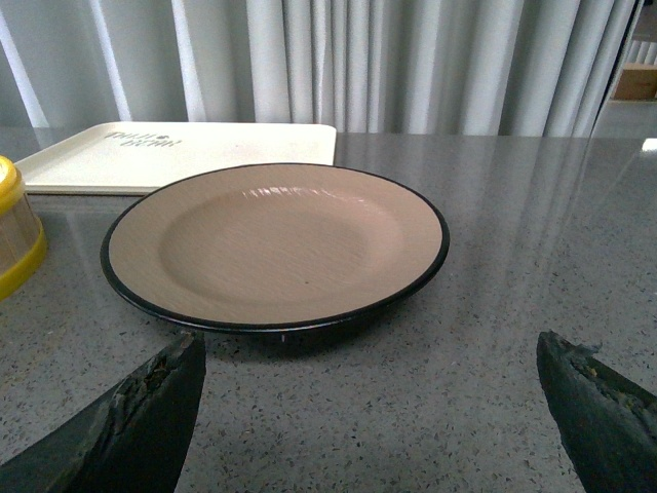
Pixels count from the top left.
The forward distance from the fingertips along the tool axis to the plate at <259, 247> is 19.6 centimetres.
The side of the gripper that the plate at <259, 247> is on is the left.
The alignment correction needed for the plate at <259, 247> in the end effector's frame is 6.2 centimetres to the left and 8.4 centimetres down.
